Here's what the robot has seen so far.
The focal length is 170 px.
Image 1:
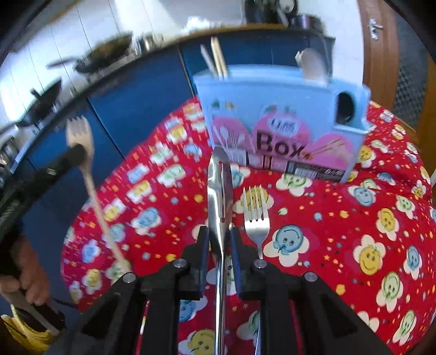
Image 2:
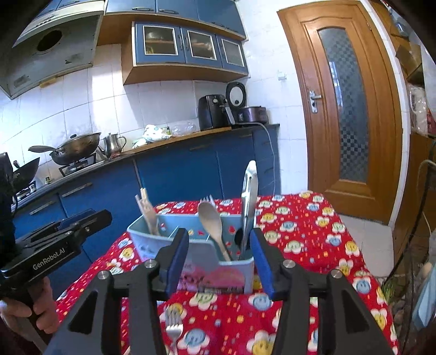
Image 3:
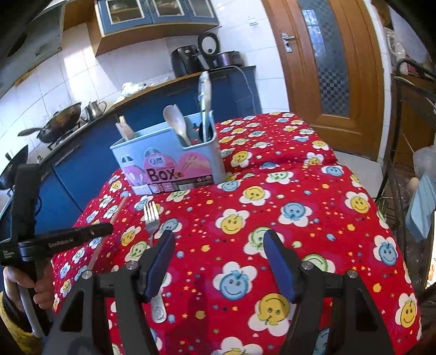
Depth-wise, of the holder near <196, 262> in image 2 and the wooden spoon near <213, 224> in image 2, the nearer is the holder.
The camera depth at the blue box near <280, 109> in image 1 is 14 centimetres.
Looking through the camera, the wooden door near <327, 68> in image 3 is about 80 centimetres away.
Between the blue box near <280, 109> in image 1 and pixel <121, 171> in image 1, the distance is 28 centimetres.
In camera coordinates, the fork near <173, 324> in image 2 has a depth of 17 centimetres.
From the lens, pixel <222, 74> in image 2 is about 123 centimetres away.
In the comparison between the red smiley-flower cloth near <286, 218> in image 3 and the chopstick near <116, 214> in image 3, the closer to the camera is the red smiley-flower cloth.
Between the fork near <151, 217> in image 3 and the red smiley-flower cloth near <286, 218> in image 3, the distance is 19 centimetres.
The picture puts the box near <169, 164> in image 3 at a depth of 25 centimetres.
